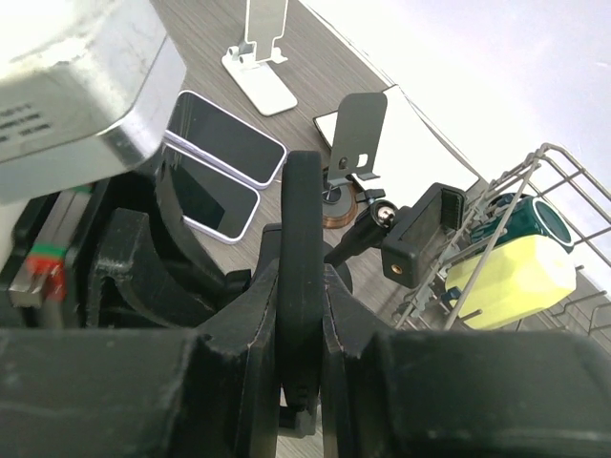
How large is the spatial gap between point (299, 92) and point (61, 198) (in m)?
0.496

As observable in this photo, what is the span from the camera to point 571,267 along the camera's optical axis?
1.219 feet

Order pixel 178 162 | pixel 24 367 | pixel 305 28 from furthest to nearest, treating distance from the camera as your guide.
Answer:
pixel 305 28
pixel 178 162
pixel 24 367

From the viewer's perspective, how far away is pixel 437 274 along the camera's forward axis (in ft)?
1.469

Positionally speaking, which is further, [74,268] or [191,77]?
[191,77]

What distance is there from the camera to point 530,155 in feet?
1.559

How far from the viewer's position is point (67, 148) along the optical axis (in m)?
0.069

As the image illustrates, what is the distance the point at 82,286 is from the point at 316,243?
68mm

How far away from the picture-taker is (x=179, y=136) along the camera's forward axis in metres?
0.426

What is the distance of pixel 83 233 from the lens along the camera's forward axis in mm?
101

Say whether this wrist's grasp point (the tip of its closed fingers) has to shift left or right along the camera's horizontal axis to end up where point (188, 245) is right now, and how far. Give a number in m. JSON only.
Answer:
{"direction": "left", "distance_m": 0.047}

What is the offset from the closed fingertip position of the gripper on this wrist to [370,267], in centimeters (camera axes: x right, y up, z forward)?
(8.2, -3.0, 31.5)

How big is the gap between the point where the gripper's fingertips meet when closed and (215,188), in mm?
289

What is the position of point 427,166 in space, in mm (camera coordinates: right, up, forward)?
(185, 95, 573)

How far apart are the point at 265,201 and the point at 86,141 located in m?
0.379

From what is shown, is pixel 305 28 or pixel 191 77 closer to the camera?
pixel 191 77

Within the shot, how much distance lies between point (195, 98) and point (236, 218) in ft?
0.551

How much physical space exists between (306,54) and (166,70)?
580 mm

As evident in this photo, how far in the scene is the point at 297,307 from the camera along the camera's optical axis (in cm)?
9.2

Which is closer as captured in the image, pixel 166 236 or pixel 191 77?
pixel 166 236

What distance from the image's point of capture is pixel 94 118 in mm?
65

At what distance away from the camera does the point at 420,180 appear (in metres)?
0.553

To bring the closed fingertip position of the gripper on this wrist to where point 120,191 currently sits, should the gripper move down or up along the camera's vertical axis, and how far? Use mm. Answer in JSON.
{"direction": "up", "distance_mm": 30}

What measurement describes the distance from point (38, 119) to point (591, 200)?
604mm

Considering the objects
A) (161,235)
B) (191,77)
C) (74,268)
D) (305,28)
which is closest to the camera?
(74,268)

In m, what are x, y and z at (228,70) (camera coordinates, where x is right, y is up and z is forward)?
(-0.107, 0.218, 0.510)

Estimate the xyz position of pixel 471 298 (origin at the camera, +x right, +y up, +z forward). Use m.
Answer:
(0.179, -0.076, 0.406)
